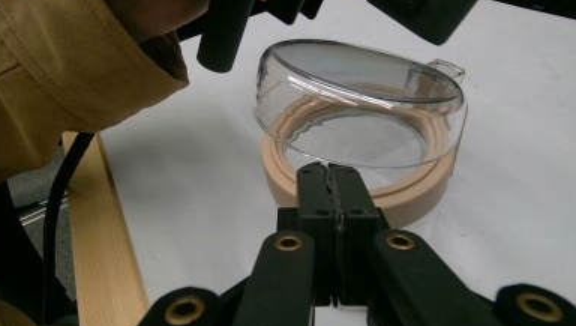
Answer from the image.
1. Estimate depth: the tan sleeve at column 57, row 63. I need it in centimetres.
About 19.7 cm.
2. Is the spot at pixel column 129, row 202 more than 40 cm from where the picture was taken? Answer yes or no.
No.
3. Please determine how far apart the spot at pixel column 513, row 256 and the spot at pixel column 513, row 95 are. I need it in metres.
About 0.167 m.
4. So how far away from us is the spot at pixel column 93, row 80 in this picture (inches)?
About 8.2 in.
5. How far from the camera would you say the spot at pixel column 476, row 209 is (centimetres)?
About 20.6 cm.
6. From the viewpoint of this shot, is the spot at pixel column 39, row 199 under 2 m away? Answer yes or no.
Yes.
